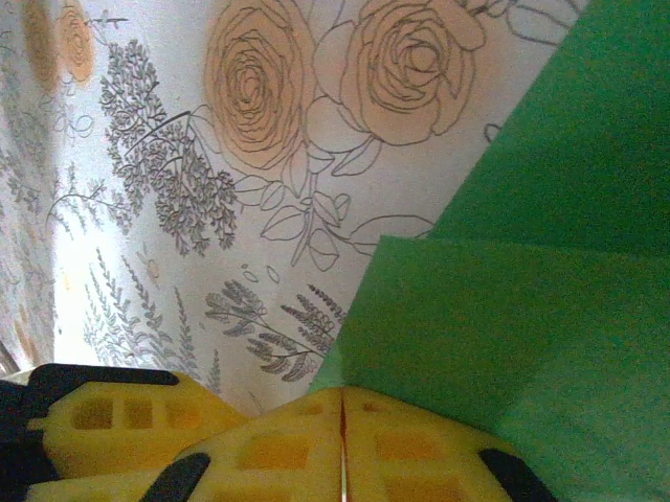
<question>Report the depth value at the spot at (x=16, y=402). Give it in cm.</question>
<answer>10.6 centimeters.</answer>
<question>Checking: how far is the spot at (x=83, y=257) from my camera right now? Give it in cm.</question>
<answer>20.9 centimeters.</answer>
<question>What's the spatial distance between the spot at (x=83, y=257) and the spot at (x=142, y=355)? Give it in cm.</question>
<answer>6.5 centimeters.</answer>
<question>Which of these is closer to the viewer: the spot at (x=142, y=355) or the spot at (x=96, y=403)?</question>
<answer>The spot at (x=96, y=403).</answer>
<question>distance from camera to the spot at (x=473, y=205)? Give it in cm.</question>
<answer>6.3 centimeters.</answer>
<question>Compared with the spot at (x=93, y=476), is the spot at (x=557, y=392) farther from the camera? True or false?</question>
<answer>False.</answer>
